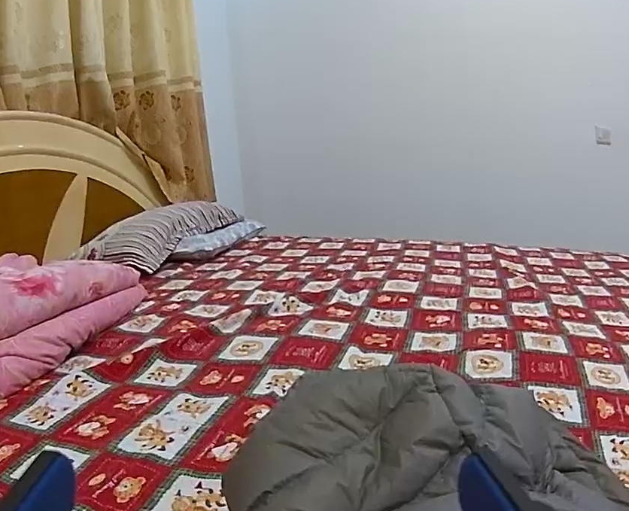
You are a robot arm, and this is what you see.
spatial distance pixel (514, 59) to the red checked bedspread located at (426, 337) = 1.96 m
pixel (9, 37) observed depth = 1.10 m
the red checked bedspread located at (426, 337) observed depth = 0.77 m
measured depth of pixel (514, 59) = 2.09 m
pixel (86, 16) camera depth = 1.36 m
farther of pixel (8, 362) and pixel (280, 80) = pixel (280, 80)
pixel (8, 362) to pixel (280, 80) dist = 2.23 m
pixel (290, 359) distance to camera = 0.69 m
